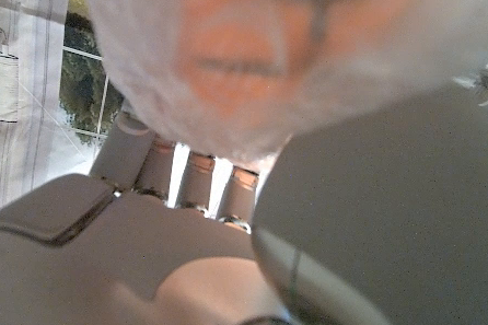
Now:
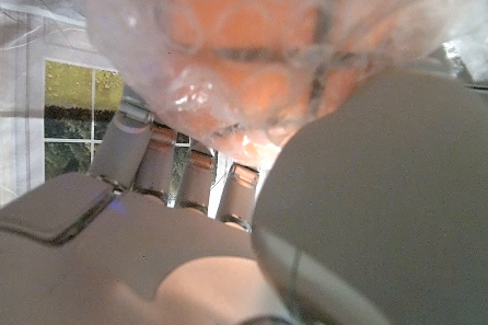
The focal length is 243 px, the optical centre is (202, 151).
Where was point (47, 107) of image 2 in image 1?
[69, 14]
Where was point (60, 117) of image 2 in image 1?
[81, 27]
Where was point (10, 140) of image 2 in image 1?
[30, 40]
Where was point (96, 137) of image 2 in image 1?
hidden
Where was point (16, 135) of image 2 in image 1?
[37, 35]
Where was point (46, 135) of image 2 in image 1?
[65, 43]
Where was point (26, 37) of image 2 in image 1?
out of view
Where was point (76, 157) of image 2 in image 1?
[91, 73]
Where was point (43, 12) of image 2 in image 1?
out of view
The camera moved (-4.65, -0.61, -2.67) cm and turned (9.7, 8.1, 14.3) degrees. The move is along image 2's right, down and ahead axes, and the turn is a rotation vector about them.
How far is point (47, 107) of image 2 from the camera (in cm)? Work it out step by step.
In image 1: (69, 14)
Lens distortion: small, but non-square pixels can throw off triangulation
Depth by eye ≈ 41.1 cm
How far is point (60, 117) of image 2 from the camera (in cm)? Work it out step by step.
In image 1: (81, 27)
Lens distortion: small, but non-square pixels can throw off triangulation
Depth by eye ≈ 41.9 cm
